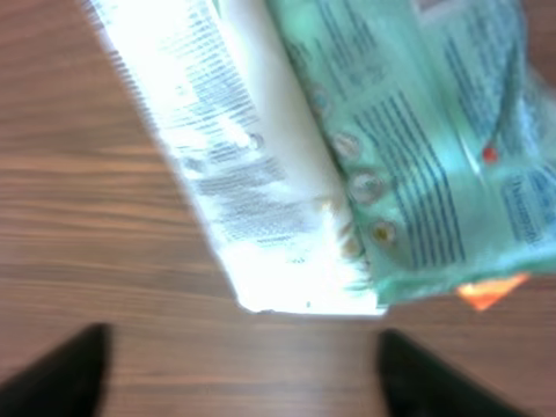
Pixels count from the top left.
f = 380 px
The spot at (315, 114) is at a depth of 14 cm.
In this image, the depth of the spot at (130, 23) is roughly 14 cm.
The spot at (63, 218) and the spot at (320, 68) sit about 15 cm from each other.
For the spot at (15, 180) versus the spot at (299, 23), the deeper object is the spot at (15, 180).
The camera is separated from the spot at (63, 218) by 19 cm.
